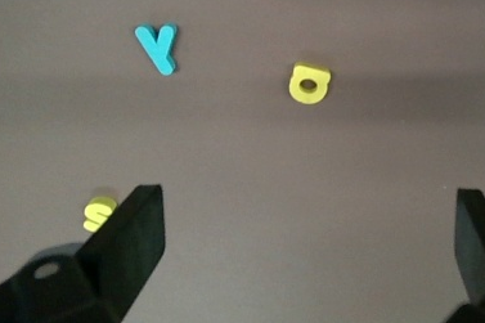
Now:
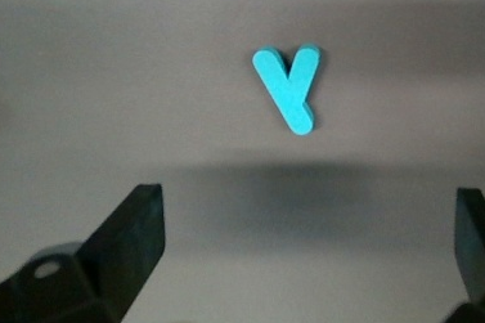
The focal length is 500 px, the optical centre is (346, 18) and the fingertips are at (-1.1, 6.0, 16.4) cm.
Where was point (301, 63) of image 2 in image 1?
[164, 33]
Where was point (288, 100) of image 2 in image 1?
[157, 55]
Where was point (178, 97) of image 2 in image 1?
[91, 53]
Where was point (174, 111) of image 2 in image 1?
[89, 61]
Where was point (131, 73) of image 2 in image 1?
[62, 39]
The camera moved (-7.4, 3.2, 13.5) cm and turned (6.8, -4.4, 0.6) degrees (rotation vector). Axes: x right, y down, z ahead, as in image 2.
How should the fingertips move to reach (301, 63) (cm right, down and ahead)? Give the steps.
In image 1: (164, 33)
Lens distortion: small
Corrected for the turn = (164, 33) rotated by (-6.8, 4.4, -0.6) degrees = (205, 93)
Disparity in x = 205 - 301 = -96 px
Pixels from centre = 205 - 346 = -141 px
Depth = (focal length * move right - pixels from centre * move ahead) / disparity = (500 * (-7.4) - (-141) * 13.5) / (-96) = (-3700 - (-1903.5)) / (-96) = -1796.5 / (-96) = 18.7 cm
Right of the camera = (x - centre x) * depth / focal length = (301 - 346) * 18.7 / 500 = -1.7 cm
Down from the camera = (y - centre y) * depth / focal length = (63 - 18) * 18.7 / 500 = 1.7 cm
Offset = (right, down, depth) - fingertips = (-1.7, 1.7, 18.7) - (-1.1, 6.0, 16.4) = (-0.6, -4.3, 2.3) cm
Is that point where the fingertips would close? no
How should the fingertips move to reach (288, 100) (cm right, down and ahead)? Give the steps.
In image 1: (157, 55)
Lens distortion: small
Corrected for the turn = (157, 55) rotated by (-6.8, 4.4, -0.6) degrees = (198, 116)
Disparity in x = 198 - 288 = -90 px
Pixels from centre = 198 - 346 = -148 px
Depth = (focal length * move right - pixels from centre * move ahead) / disparity = (500 * (-7.4) - (-148) * 13.5) / (-90) = (-3700 - (-1998)) / (-90) = -1702 / (-90) = 18.9 cm
Right of the camera = (x - centre x) * depth / focal length = (288 - 346) * 18.9 / 500 = -2.2 cm
Down from the camera = (y - centre y) * depth / focal length = (100 - 18) * 18.9 / 500 = 3.1 cm
Offset = (right, down, depth) - fingertips = (-2.2, 3.1, 18.9) - (-1.1, 6.0, 16.4) = (-1.1, -2.9, 2.5) cm
Is that point where the fingertips would close? no
